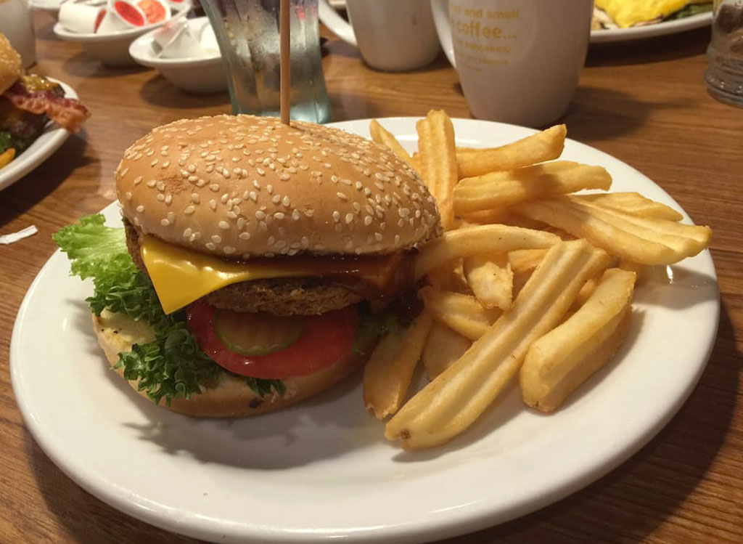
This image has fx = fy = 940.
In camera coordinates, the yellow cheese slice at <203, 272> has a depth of 31.2 cm.
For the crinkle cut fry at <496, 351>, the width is 1.5 cm.
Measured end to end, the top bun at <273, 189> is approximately 11.1 cm.
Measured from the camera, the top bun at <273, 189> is 31.5 cm away.
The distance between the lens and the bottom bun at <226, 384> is 32.9 cm.
